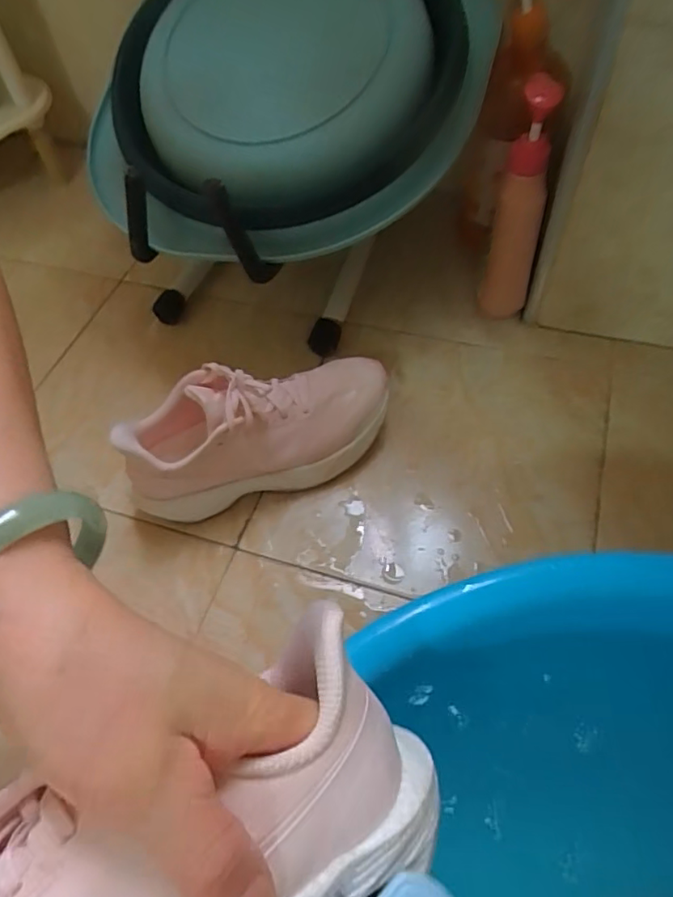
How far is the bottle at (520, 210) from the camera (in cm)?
56.7
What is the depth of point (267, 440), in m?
0.467
